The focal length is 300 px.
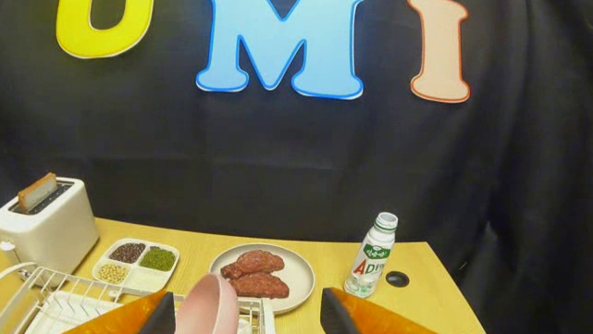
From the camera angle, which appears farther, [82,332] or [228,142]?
[228,142]

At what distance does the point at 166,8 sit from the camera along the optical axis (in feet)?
1.740

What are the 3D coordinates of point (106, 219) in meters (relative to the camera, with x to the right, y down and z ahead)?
(-0.487, 0.158, 0.666)

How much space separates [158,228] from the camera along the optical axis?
0.672m

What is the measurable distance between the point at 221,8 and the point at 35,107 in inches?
21.72

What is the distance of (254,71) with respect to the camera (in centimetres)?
60.0

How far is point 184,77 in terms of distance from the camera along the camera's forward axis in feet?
1.937

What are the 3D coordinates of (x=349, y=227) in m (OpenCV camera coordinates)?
(0.134, 0.169, 0.734)

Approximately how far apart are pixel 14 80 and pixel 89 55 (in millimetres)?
266

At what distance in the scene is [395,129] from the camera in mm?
660

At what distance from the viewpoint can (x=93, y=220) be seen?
0.555 m

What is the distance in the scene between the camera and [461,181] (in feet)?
2.415

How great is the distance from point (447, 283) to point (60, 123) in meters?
1.012

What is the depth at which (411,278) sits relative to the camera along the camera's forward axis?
0.588m

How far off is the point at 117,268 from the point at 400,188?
659mm

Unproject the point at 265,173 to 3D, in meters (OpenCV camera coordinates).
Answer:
(-0.070, 0.016, 0.673)

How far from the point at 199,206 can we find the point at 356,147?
15.70 inches

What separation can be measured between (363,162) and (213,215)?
1.246 feet

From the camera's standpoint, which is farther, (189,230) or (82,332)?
(189,230)

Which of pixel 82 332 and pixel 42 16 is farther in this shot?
pixel 42 16

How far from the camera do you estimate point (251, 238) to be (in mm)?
691
